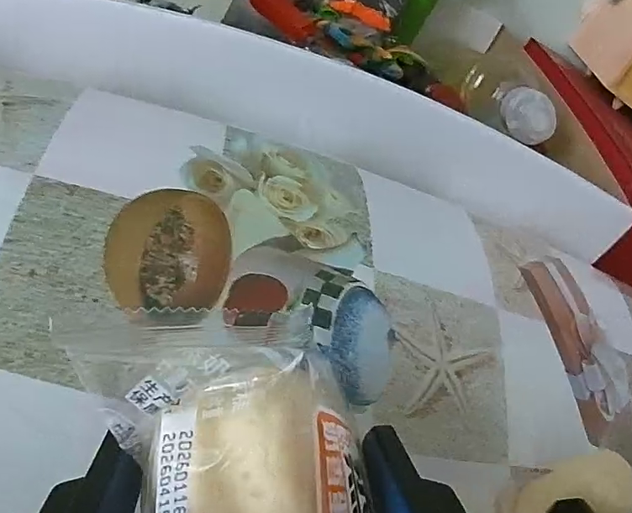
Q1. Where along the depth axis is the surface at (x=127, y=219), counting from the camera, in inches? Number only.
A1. 6.1

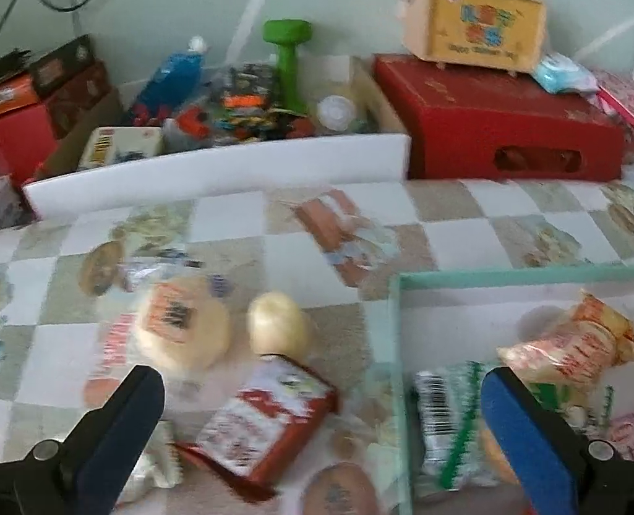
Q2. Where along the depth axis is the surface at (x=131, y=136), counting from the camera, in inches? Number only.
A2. 16.8

